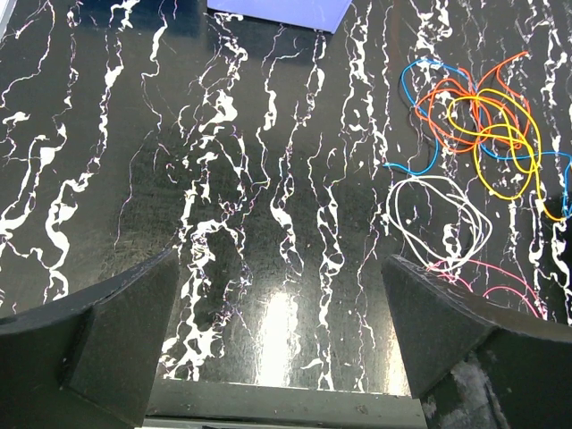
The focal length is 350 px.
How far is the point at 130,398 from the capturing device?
0.102m

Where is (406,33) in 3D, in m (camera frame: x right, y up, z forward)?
(0.168, 0.261, 0.488)

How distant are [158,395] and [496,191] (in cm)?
47.1

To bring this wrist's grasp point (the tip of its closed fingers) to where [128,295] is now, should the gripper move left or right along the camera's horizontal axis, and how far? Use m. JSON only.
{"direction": "left", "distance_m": 0.042}

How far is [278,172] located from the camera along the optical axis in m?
0.397

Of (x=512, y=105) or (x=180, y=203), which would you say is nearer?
(x=180, y=203)

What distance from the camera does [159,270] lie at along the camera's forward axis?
0.122 metres

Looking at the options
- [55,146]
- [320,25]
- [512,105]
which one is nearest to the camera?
[55,146]

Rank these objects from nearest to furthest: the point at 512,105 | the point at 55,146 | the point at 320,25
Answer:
the point at 55,146, the point at 320,25, the point at 512,105

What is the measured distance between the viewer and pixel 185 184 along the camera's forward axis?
0.370m

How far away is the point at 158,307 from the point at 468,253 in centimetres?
41.4

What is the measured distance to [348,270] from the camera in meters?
0.392

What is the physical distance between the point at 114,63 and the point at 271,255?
272 mm

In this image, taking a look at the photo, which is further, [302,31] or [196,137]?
[302,31]

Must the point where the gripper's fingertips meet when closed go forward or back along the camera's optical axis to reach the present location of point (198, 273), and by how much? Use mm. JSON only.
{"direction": "forward", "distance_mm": 204}

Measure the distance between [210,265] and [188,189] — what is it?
0.275ft

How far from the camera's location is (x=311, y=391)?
1.163 ft

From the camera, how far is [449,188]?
44.7 cm

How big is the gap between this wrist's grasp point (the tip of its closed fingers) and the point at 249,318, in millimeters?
226

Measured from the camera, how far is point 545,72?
0.538 metres

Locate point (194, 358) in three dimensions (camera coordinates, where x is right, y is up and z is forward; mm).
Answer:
(-90, -137, 336)

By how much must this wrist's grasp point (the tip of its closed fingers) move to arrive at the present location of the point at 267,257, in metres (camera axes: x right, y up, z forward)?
(-0.019, -0.024, 0.224)

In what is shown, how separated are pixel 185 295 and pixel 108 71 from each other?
25.6 cm

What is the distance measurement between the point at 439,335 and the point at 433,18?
1.827ft

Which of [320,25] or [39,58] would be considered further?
[320,25]

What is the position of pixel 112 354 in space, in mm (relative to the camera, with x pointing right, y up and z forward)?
(-45, -35, 89)

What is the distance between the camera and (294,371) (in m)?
0.355
